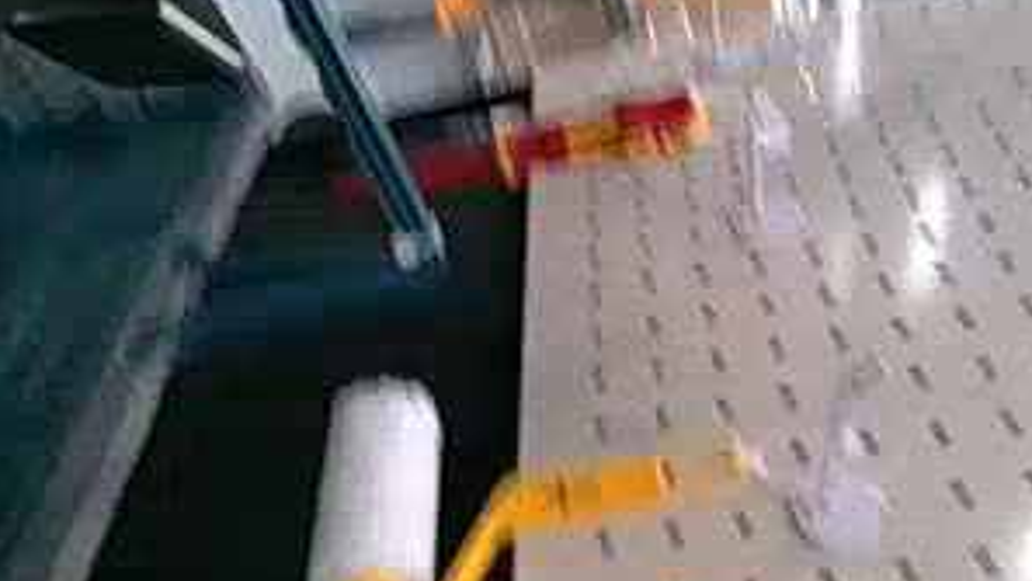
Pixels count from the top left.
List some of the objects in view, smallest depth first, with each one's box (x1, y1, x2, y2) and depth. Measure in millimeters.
1. clear plastic hook: [761, 355, 893, 564], 300 mm
2. clear plastic hook: [726, 87, 806, 240], 416 mm

